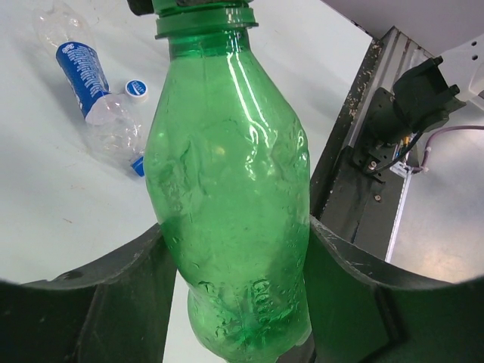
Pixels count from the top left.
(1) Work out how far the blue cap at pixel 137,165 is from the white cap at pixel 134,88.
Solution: 117 millimetres.
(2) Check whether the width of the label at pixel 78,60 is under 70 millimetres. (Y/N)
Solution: Y.
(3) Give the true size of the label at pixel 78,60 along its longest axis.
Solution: 74 millimetres.
